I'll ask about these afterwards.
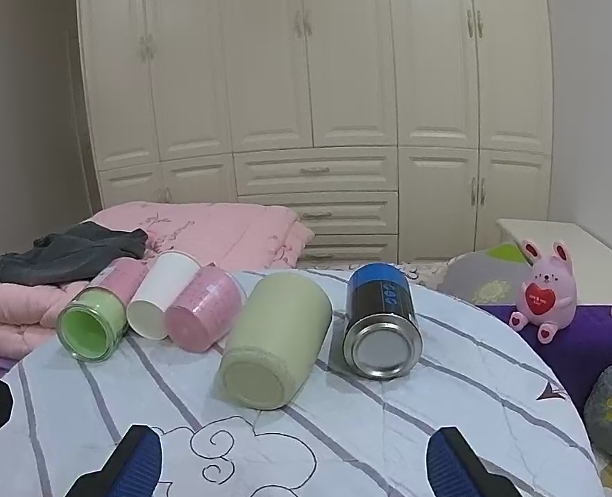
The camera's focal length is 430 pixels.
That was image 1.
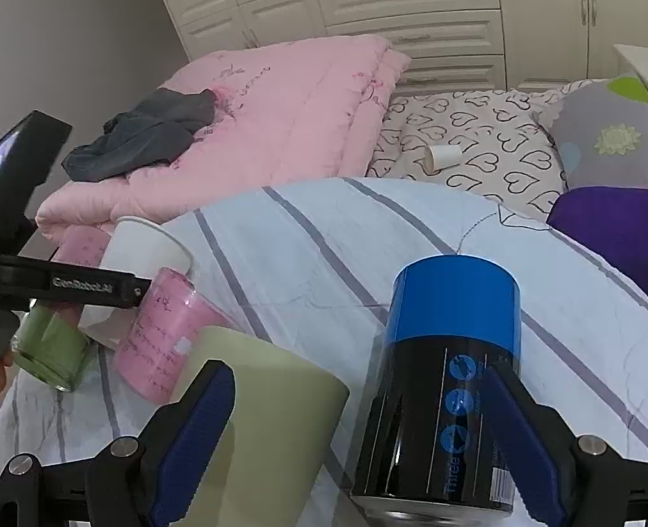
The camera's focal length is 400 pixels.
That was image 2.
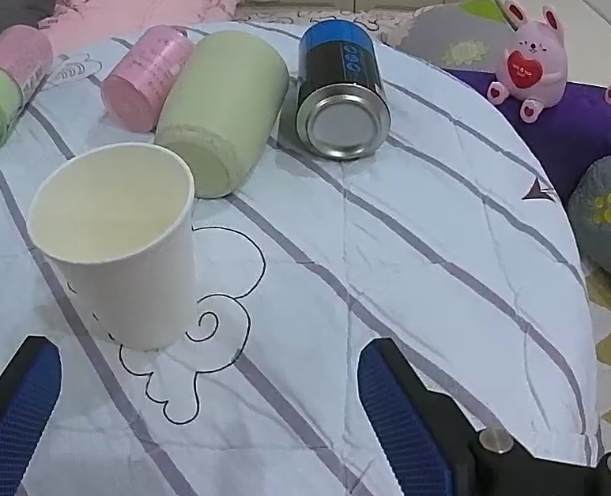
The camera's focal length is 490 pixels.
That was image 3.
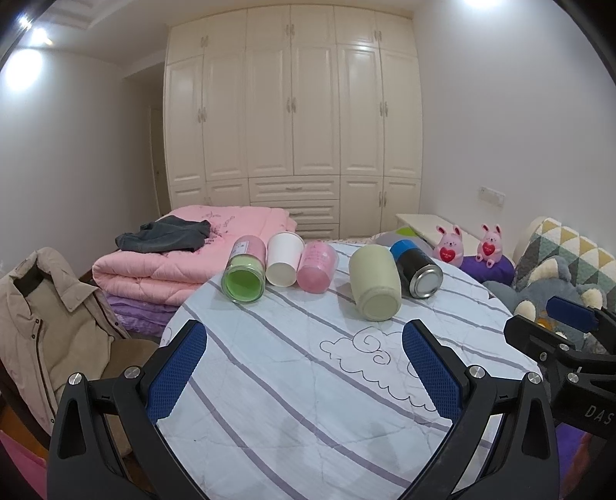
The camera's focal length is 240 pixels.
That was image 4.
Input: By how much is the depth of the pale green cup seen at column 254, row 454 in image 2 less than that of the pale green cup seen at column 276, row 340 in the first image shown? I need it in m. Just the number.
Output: 0.177
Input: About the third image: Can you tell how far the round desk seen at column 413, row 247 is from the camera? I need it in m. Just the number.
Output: 0.294
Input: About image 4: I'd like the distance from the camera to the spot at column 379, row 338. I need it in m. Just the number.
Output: 0.285
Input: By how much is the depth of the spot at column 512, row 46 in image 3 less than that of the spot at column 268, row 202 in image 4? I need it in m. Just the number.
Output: 1.465
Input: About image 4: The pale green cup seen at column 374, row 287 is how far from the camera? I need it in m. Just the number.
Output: 0.303
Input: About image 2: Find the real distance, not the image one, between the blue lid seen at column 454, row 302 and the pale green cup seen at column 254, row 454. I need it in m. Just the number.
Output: 0.102
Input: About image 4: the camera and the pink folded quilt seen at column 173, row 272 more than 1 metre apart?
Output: No
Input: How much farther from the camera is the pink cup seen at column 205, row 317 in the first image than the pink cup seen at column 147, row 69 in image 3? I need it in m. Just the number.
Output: 0.051
